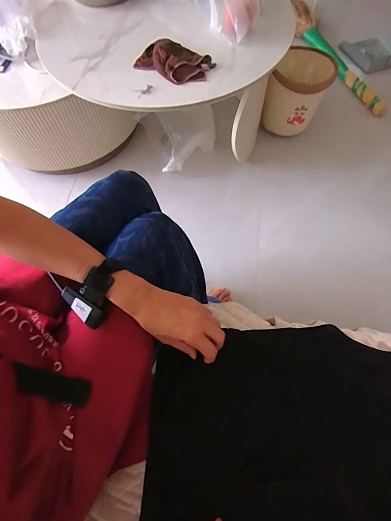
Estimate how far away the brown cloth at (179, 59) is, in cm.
80.2
